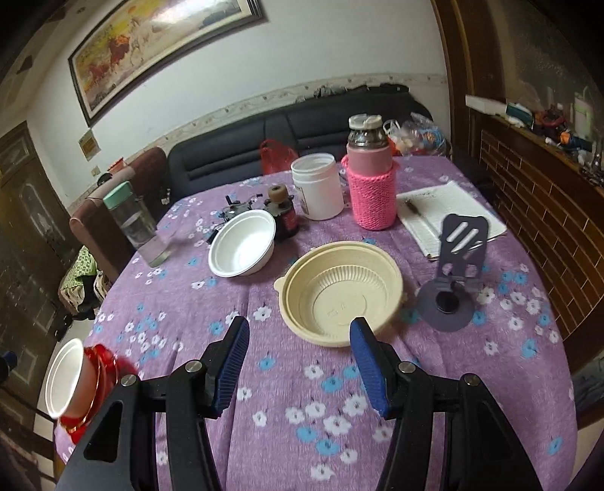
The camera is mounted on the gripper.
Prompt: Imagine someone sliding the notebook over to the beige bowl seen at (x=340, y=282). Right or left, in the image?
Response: Left

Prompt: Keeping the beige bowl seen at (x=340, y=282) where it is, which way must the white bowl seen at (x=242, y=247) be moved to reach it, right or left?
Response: Right

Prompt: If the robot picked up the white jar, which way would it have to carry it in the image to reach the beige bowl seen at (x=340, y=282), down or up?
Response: Down

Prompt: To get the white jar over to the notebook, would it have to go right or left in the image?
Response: Right

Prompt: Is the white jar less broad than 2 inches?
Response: No

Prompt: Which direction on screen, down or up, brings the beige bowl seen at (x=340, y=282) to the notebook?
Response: Up

